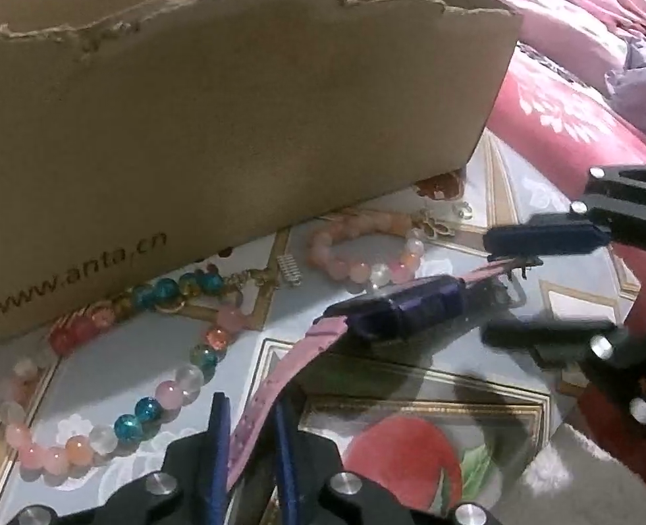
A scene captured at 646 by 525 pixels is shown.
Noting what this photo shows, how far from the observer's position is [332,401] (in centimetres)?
14.1

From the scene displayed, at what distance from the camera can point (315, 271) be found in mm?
179

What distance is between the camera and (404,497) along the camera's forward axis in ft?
0.401

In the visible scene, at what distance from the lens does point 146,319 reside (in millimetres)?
148

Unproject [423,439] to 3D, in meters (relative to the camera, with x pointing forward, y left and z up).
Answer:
(0.137, -0.040, -0.063)

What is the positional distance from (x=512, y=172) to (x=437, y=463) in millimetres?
223

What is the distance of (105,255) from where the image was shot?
13.3 centimetres

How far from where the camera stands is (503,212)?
23.9 centimetres

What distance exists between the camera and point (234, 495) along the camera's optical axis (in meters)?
0.112

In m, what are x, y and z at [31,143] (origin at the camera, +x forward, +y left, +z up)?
(0.087, 0.077, 0.036)

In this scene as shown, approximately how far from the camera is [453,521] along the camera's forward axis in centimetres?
6.5

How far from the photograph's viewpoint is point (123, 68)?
3.56 inches

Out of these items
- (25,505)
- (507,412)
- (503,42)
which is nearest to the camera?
(25,505)

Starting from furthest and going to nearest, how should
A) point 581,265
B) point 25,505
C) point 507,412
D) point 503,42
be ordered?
point 581,265 > point 503,42 > point 507,412 > point 25,505

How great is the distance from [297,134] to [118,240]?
0.256 feet

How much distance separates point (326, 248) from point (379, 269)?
0.083 feet

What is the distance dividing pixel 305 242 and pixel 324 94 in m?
0.072

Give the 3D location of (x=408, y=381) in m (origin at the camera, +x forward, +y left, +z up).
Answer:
(0.151, -0.035, -0.045)

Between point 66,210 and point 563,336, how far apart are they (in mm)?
176

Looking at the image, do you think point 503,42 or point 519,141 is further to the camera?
point 519,141

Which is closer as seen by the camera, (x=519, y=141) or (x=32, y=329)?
(x=32, y=329)

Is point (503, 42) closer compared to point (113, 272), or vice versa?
point (113, 272)
